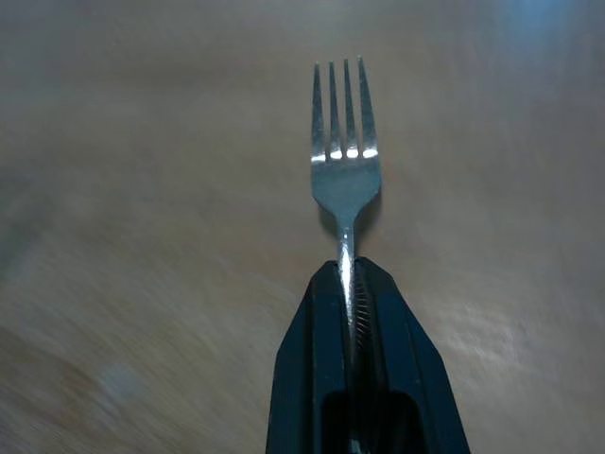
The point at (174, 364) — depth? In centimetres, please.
Maybe 12.0 centimeters.

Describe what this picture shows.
A dark gripper is holding a four-tined metal fork above a blurry brownish surface.

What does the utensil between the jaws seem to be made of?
Shiny metal

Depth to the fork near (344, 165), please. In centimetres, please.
Depth: 12.5 centimeters.

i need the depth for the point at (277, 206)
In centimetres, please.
Close to 14.3 centimeters.

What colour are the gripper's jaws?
The jaws are a dark blue-black colour.

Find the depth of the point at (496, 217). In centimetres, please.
Approximately 12.2 centimeters.

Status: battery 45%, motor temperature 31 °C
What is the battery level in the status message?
The battery level is 45%.

